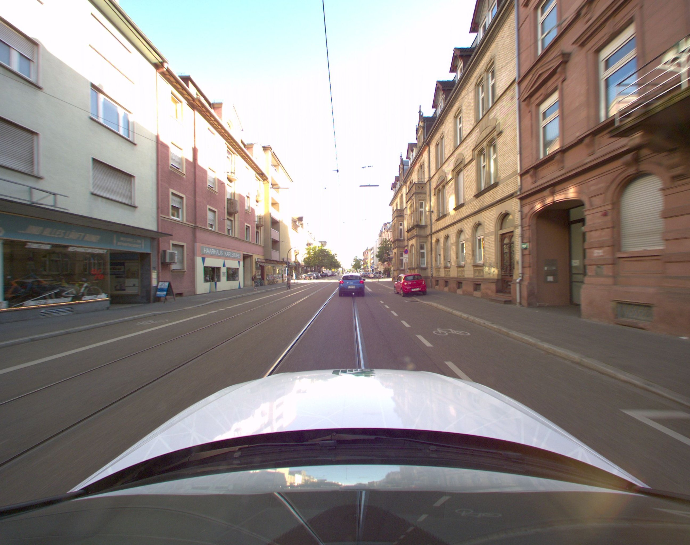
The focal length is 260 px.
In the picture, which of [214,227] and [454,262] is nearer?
[454,262]

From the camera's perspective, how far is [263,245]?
32.2 m

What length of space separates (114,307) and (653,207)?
19.9 metres

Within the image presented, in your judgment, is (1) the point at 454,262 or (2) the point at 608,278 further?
(1) the point at 454,262

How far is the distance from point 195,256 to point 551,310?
2042 cm

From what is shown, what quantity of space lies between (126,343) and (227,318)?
10.5 feet

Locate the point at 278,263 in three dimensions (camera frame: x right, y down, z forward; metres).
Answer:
(-10.85, -1.07, 39.10)

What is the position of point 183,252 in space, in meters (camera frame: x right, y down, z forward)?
(-11.12, -1.23, 17.25)

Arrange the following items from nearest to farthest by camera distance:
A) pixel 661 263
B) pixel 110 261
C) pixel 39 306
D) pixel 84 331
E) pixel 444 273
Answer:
pixel 661 263 → pixel 84 331 → pixel 39 306 → pixel 110 261 → pixel 444 273

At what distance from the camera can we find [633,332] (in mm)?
5753

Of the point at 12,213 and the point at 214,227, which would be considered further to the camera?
the point at 214,227

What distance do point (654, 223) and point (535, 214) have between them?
3880 mm

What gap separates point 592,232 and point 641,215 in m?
1.07

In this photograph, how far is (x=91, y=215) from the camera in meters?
11.0

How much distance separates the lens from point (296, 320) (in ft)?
27.3

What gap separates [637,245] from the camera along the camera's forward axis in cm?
639

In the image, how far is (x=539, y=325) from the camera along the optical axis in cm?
681

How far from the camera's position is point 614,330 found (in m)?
5.96

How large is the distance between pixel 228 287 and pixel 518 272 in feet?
71.6

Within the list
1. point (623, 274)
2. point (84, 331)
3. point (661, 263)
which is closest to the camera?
point (661, 263)

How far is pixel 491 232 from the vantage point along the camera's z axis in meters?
12.6

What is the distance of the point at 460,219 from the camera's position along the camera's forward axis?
15819 mm

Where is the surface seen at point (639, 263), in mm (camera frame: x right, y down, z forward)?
(7009, -185, 6251)
